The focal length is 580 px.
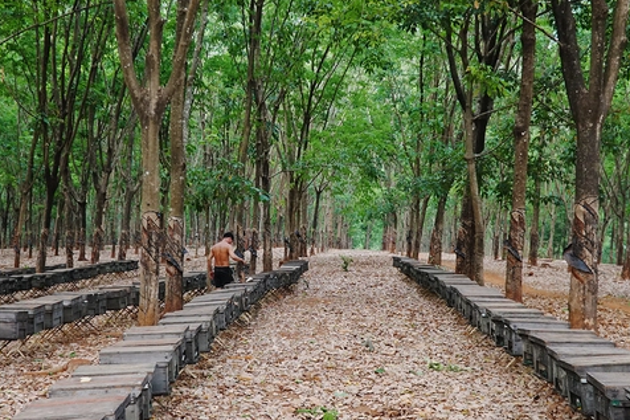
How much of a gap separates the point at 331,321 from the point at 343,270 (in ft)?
36.4

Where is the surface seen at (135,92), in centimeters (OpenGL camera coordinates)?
(-271, 178, -852)

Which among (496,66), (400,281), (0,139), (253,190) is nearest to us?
(253,190)

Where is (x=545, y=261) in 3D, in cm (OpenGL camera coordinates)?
(1094, -247, -2855)

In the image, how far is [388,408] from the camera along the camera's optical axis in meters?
6.42

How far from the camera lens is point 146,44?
58.4ft

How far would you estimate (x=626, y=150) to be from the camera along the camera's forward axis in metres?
27.2

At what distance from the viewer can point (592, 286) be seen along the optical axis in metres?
8.85

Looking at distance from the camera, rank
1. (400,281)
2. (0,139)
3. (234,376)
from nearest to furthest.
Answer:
(234,376), (400,281), (0,139)

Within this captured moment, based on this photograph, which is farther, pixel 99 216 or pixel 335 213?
pixel 335 213

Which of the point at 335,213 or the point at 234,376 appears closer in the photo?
the point at 234,376

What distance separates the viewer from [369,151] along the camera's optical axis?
20.6 meters

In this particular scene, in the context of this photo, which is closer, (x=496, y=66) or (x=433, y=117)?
(x=496, y=66)

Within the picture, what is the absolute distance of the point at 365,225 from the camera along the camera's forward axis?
73.0 meters

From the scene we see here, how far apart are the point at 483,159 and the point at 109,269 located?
41.0 feet

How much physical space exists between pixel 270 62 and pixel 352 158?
464 centimetres

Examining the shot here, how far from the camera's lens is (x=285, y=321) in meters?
11.7

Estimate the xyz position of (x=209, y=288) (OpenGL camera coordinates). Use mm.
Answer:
(-2597, -1926, -14004)

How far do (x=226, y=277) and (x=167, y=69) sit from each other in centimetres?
785

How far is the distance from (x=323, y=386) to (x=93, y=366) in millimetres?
2935

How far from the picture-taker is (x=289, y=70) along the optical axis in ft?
57.2

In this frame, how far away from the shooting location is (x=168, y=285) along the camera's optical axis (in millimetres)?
10036

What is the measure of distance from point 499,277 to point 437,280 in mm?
8632
